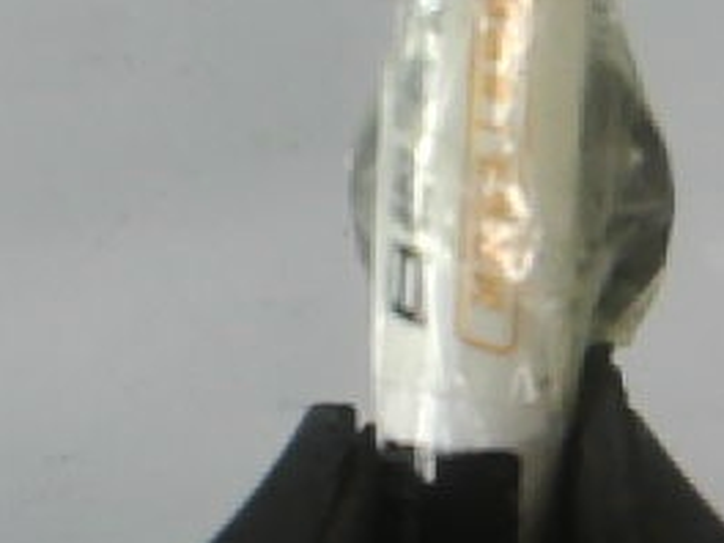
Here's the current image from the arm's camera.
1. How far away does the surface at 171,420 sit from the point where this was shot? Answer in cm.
27.3 centimetres.
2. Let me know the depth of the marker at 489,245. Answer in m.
0.109 metres.
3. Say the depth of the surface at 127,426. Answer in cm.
27.3 centimetres.
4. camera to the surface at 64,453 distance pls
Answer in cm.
27.6 centimetres.
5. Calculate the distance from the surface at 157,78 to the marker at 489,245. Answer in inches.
5.4 inches.
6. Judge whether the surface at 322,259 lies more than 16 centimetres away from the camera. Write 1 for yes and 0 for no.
1
